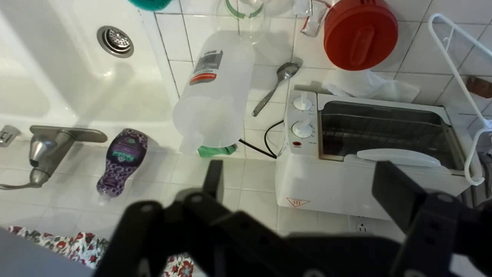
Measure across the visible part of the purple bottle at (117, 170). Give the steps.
Physical size ≈ 23.3 cm
Opposite edges: (100, 204), (137, 131)
Size in pixels = √((137 − 100)² + (204 − 131)²) = 82 px
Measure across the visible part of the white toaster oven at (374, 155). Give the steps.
Physical size ≈ 27.3 cm
Opposite edges: (368, 216), (381, 101)
Size in pixels = √((381 − 368)² + (216 − 101)²) = 116 px
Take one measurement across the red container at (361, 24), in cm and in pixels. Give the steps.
Physical size ≈ 11.9 cm
Opposite edges: (324, 35), (398, 35)
Size in pixels = 398 − 324 = 74 px
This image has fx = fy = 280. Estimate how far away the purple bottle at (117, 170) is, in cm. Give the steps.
Depth = focal length × physical size / size in pixels = 280 × 23.3 / 82 = 79.6 cm
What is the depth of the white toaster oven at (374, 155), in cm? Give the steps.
Depth = focal length × physical size / size in pixels = 280 × 27.3 / 116 = 65.9 cm
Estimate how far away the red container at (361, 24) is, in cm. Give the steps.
Depth = focal length × physical size / size in pixels = 280 × 11.9 / 74 = 45.0 cm
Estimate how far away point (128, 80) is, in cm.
97.1
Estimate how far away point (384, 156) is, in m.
0.505
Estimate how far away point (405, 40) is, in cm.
54.0
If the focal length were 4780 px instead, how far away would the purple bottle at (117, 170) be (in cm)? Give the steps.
Depth = focal length × physical size / size in pixels = 4780 × 23.3 / 82 = 1358.2 cm
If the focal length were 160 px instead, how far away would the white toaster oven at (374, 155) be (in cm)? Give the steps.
Depth = focal length × physical size / size in pixels = 160 × 27.3 / 116 = 37.7 cm
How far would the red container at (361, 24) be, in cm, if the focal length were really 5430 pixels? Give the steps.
Depth = focal length × physical size / size in pixels = 5430 × 11.9 / 74 = 873.2 cm
